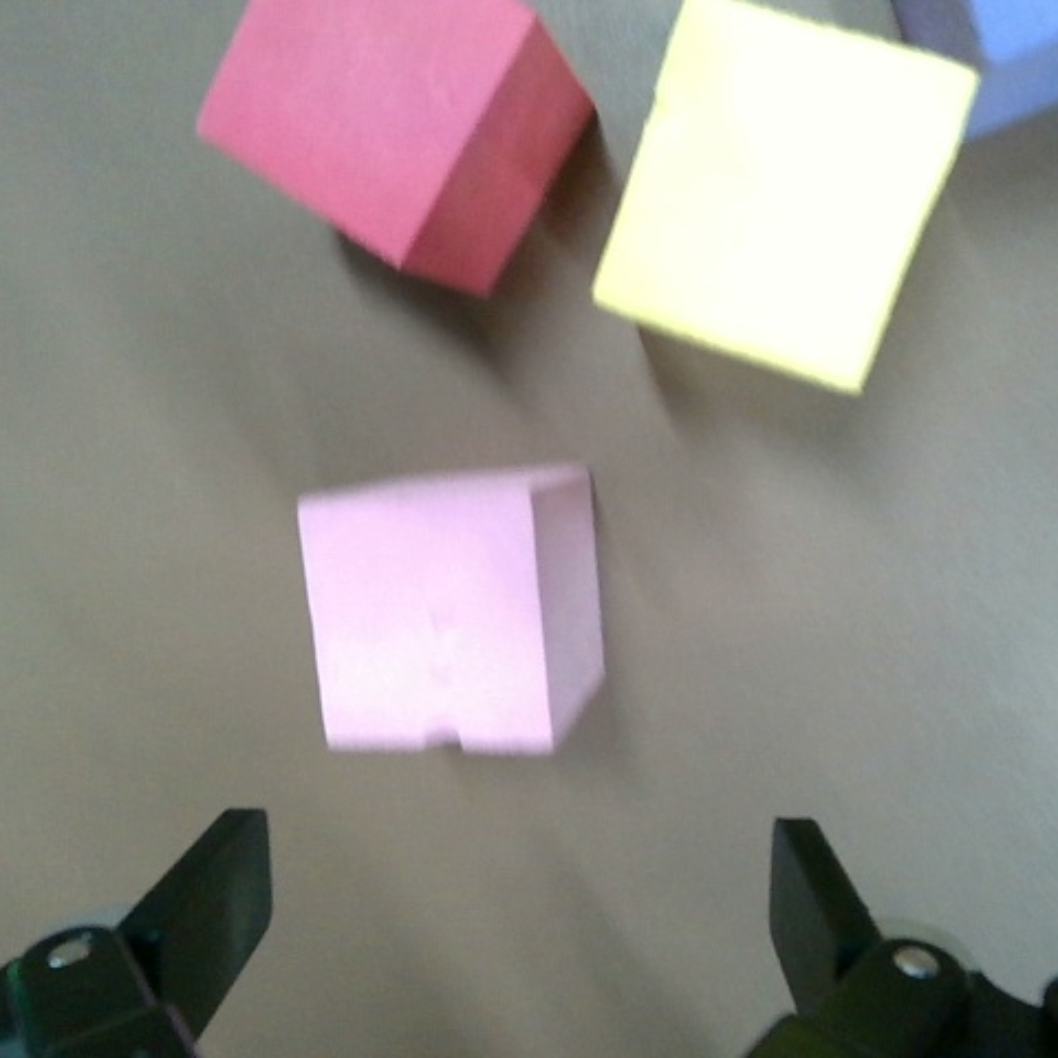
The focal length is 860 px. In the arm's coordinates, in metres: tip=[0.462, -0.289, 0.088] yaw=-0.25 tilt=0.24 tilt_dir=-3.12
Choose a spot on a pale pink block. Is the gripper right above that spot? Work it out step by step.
Pale pink block: at (448, 611)
Spot straight below the gripper: (615, 696)
Offset right in the picture ≈ -0.028 m
Offset up in the picture ≈ 0.039 m
Picture right, in the arm's axes = (cos(yaw), sin(yaw)) = (cos(-0.25), sin(-0.25)) = (0.969, -0.247)
Picture up, in the arm's axes = (-sin(yaw), cos(yaw)) = (0.247, 0.969)
Move = offset right × picture right + offset up × picture up = -0.028 × (0.969, -0.247) + 0.039 × (0.247, 0.969) = (-0.017, 0.045) m
Target = tip + move = (0.462, -0.289) + (-0.017, 0.045) = (0.445, -0.244) m
Distance to move = √((-0.017)² + 0.045²) = 0.048 m
Lined up (within 0.02 m)? 0.048 ≥ 0.02, so no
